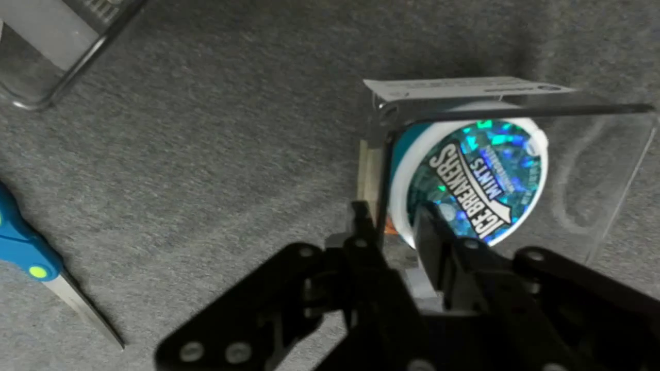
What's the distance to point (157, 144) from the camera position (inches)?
8.3 in
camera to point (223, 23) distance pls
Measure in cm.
17.9 cm
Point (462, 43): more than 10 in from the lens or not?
nope
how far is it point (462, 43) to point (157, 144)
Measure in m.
0.170 m
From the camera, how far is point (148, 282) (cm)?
26.3 cm
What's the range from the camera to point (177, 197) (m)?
0.228 m
